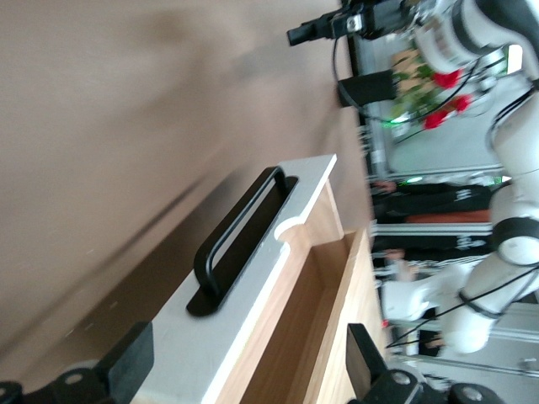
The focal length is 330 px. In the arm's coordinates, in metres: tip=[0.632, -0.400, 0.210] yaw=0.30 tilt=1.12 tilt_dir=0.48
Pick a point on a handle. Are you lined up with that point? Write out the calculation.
Handle: at (216, 281)
Where the gripper would land if lowered straight down: (16, 295)
Offset right in the picture: about 0.053 m
Offset up in the picture: about 0.013 m
Picture right, in the arm's axes = (cos(yaw), sin(yaw)) = (cos(0.30), sin(0.30)) = (0.955, 0.296)
Picture up, in the arm's axes = (-sin(yaw), cos(yaw)) = (-0.296, 0.955)
Move = offset right * picture right + offset up * picture up = 0.053 * (0.955, 0.296) + 0.013 * (-0.296, 0.955) = (0.047, 0.028) m
New position = tip + move = (0.632, -0.400) + (0.047, 0.028) = (0.679, -0.372) m
Length of the move = sqrt(0.047^2 + 0.028^2) = 0.055 m
Lined up (within 0.02 m)? 0.055 >= 0.02, so no
